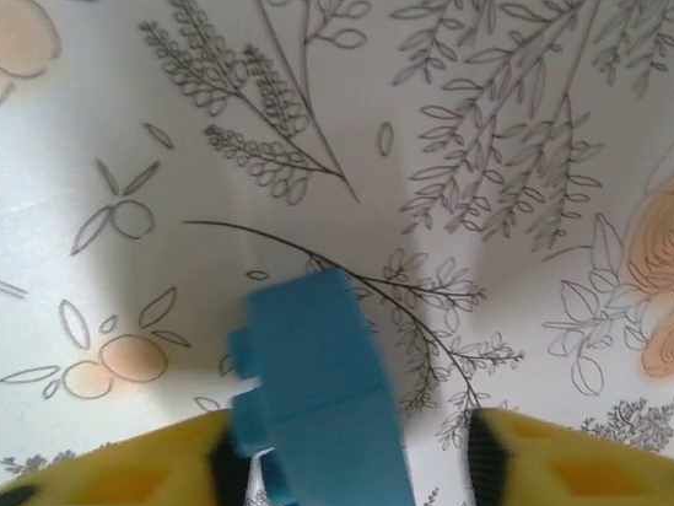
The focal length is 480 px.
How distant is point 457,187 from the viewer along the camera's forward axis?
0.295 ft

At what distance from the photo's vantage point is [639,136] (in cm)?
9.3

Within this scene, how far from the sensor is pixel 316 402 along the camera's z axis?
6.8cm

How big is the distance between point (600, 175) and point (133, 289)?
94 mm

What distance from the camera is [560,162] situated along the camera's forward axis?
3.64 inches

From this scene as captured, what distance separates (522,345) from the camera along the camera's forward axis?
0.386 ft

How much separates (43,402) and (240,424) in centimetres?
4.8

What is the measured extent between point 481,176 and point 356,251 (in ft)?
0.09

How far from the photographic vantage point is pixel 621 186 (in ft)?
0.32

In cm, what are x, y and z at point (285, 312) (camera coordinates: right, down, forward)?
(-0.9, 1.0, 8.4)

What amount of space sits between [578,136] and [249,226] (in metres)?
0.07

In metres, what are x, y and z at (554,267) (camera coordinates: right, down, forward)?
(0.049, 0.003, 0.106)

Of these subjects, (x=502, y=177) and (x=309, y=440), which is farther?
(x=502, y=177)

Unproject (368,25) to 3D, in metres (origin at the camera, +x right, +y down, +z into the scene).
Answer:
(0.005, -0.034, 0.072)

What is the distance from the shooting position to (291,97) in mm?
75

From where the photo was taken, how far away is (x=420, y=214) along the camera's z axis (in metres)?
0.09

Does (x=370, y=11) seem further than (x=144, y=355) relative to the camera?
No

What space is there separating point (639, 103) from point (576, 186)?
0.02 m

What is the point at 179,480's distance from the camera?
0.211 ft
